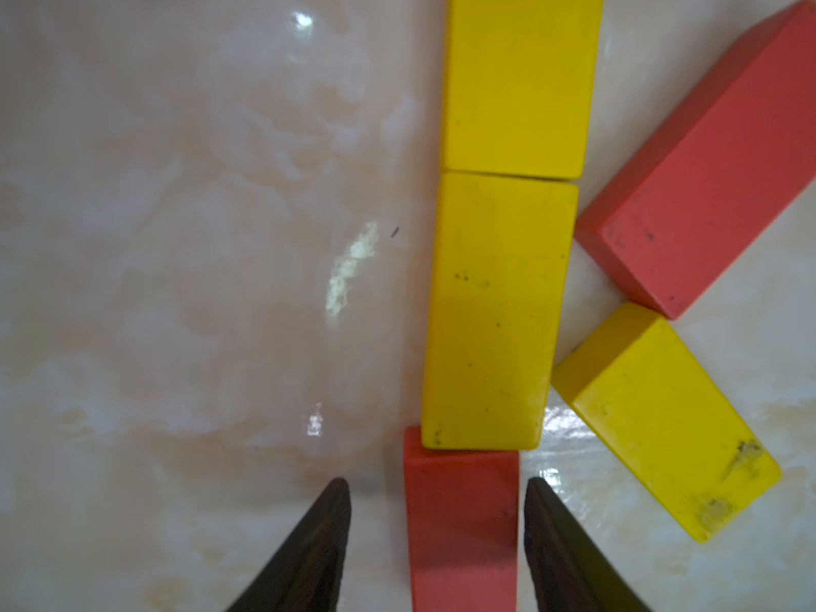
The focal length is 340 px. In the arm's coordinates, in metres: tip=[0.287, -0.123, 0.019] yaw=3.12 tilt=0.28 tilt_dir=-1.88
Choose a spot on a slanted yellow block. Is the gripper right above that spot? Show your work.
Slanted yellow block: pixel (519, 45)
Where the gripper would land: (440, 493)
Offset right in the image ≈ 0.015 m
Offset up in the image ≈ 0.100 m
Image right, in the arm's axes = (cos(yaw), sin(yaw)) = (cos(3.12), sin(3.12)) = (-1.000, 0.022)
Image up, in the arm's axes = (-sin(yaw), cos(yaw)) = (-0.022, -1.000)
Move = offset right × image right + offset up × image up = 0.015 × (-1.000, 0.022) + 0.100 × (-0.022, -1.000) = (-0.017, -0.100) m
Target = tip + move = (0.287, -0.123) + (-0.017, -0.100) = (0.270, -0.223) m
Distance to move = √((-0.017)² + (-0.100)²) = 0.101 m
Lined up (within 0.02 m)? 0.101 ≥ 0.02, so no
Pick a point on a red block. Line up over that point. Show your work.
Red block: pixel (778, 107)
Where the gripper would land: (440, 493)
Offset right in the image ≈ 0.072 m
Offset up in the image ≈ 0.092 m
Image right, in the arm's axes = (cos(yaw), sin(yaw)) = (cos(3.12), sin(3.12)) = (-1.000, 0.022)
Image up, in the arm's axes = (-sin(yaw), cos(yaw)) = (-0.022, -1.000)
Move = offset right × image right + offset up × image up = 0.072 × (-1.000, 0.022) + 0.092 × (-0.022, -1.000) = (-0.074, -0.090) m
Target = tip + move = (0.287, -0.123) + (-0.074, -0.090) = (0.213, -0.213) m
Distance to move = √((-0.074)² + (-0.090)²) = 0.117 m
Lined up before the move (within 0.02 m)? 0.117 ≥ 0.02, so no
